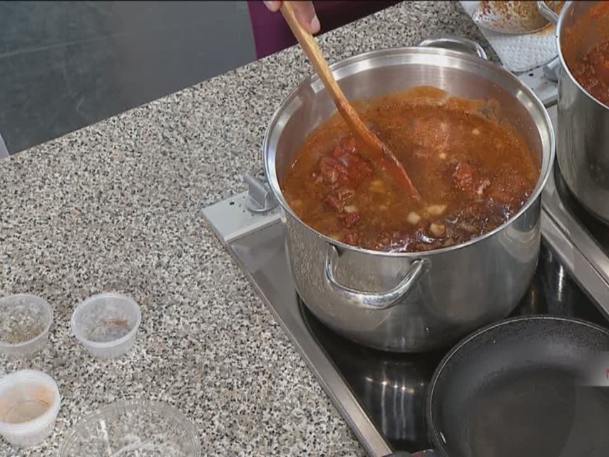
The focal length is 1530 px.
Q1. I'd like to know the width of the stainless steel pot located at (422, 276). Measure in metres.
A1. about 0.260 metres

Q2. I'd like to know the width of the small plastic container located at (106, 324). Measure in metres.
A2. about 0.069 metres

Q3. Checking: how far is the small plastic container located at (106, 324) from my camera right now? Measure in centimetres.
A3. about 163.8 centimetres

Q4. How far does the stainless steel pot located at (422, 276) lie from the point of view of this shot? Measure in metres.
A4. about 1.467 metres

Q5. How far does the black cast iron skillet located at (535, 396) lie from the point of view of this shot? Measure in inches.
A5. about 59.8 inches

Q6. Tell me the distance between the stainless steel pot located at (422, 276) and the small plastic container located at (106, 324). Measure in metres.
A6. about 0.381 metres

